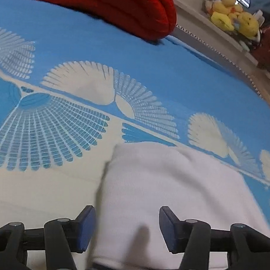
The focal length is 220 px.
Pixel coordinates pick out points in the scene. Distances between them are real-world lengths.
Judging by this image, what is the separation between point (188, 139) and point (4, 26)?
48.9 cm

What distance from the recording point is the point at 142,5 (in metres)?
0.605

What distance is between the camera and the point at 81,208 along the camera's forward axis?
23.9 centimetres

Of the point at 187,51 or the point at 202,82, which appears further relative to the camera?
the point at 187,51

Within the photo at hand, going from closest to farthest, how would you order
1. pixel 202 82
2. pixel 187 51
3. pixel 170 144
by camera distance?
1. pixel 170 144
2. pixel 202 82
3. pixel 187 51

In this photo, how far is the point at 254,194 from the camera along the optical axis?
1.494 ft

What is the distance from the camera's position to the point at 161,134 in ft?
1.372

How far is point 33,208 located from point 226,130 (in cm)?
53.4

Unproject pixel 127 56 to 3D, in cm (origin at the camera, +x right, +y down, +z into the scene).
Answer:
(-1.8, -21.2, 56.6)

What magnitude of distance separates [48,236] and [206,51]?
118.4 cm

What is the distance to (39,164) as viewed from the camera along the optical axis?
0.249 metres

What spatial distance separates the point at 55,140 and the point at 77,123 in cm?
5.4

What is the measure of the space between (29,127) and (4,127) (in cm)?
3.5

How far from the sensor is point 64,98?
1.138ft

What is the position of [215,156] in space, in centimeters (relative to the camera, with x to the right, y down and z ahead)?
(18.0, 4.5, 46.6)

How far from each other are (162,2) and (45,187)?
649 millimetres

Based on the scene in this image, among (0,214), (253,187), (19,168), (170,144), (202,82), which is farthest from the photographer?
(202,82)

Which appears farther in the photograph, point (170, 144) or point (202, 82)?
point (202, 82)

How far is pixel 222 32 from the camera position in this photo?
3.797 ft

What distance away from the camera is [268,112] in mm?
1025

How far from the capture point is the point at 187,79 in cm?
67.3

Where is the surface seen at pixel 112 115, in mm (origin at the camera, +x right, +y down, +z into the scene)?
(-40, -35, 380)

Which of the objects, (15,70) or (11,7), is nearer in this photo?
(15,70)
